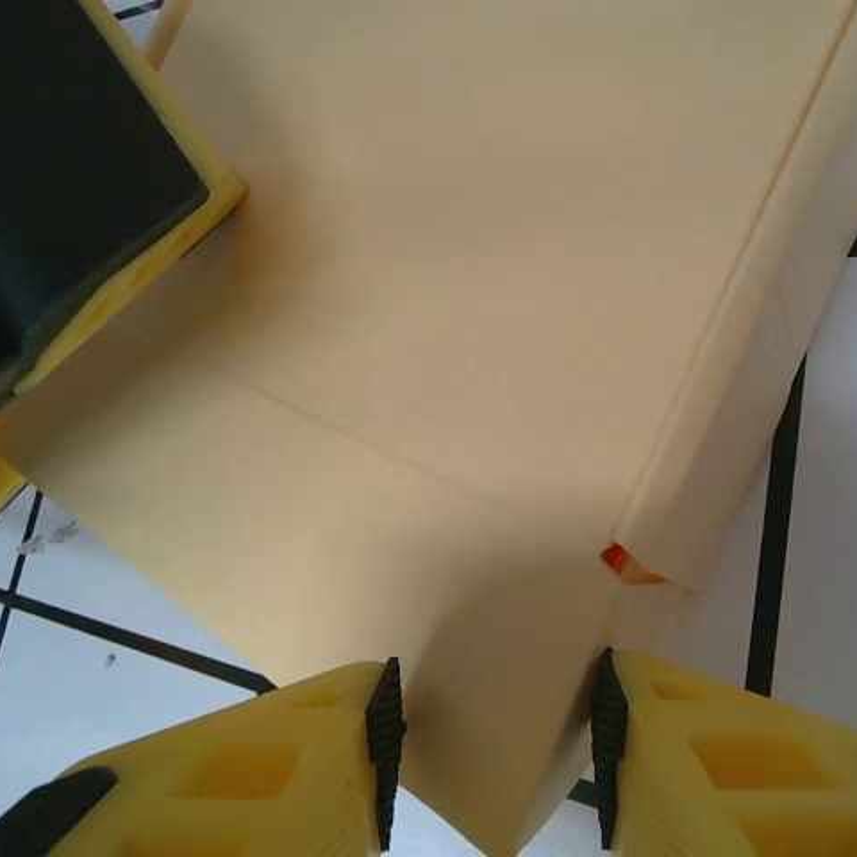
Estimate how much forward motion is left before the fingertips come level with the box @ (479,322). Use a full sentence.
The fingertips would come level with the box @ (479,322) after a forward move of 3.4 cm.
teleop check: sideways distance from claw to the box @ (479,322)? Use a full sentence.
Lining my fingers up with the box @ (479,322) takes a sideways move of 0.2 cm to the left.
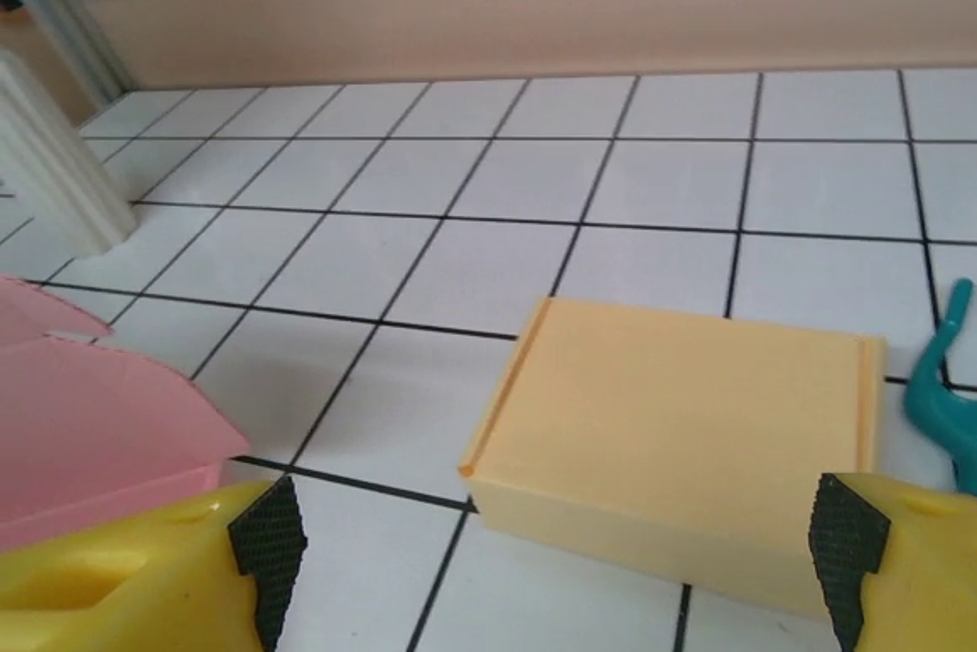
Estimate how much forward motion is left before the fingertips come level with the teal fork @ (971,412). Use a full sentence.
The fingertips would come level with the teal fork @ (971,412) after a forward move of 15.4 cm.
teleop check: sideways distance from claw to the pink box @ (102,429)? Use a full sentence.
Lining my fingers up with the pink box @ (102,429) takes a sideways move of 17.6 cm to the left.
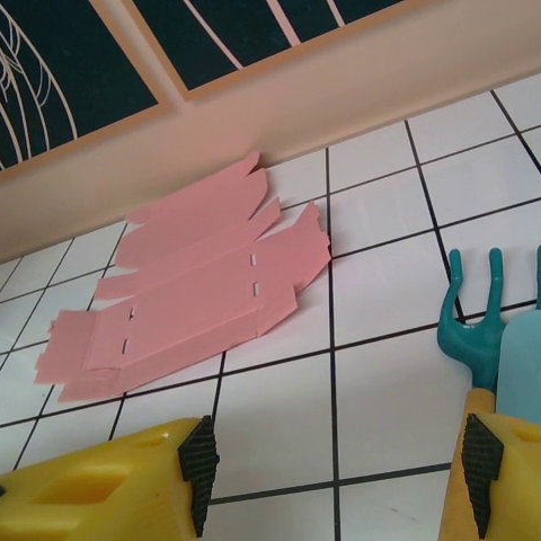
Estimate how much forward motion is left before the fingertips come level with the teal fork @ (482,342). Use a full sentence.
The fingertips would come level with the teal fork @ (482,342) after a forward move of 17.5 cm.
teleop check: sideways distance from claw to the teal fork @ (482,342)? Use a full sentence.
Lining my fingers up with the teal fork @ (482,342) takes a sideways move of 9.9 cm to the right.
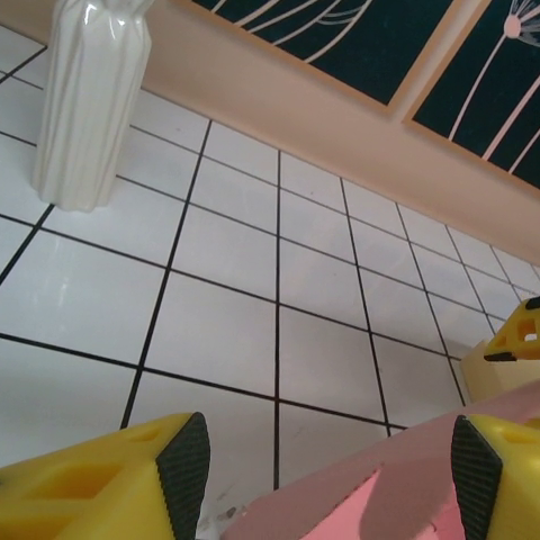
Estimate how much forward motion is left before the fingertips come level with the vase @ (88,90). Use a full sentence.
The fingertips would come level with the vase @ (88,90) after a forward move of 25.1 cm.
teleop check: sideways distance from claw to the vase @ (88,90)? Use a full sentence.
Lining my fingers up with the vase @ (88,90) takes a sideways move of 16.2 cm to the left.
